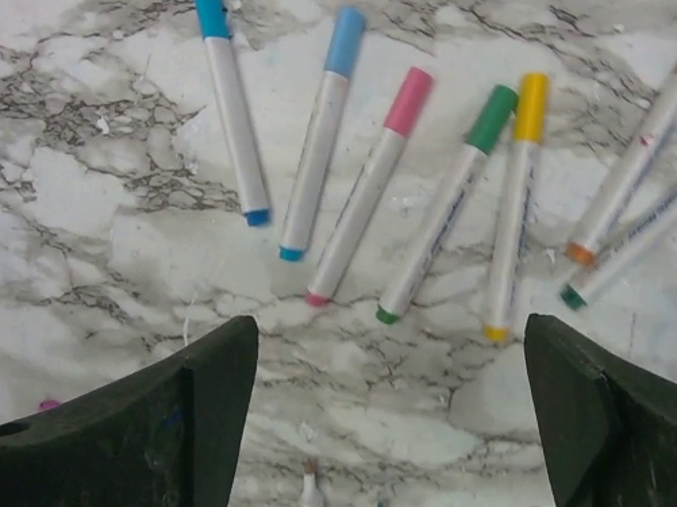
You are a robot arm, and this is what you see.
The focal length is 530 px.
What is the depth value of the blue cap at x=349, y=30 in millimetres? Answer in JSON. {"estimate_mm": 246}
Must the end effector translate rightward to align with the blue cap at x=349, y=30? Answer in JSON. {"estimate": false}
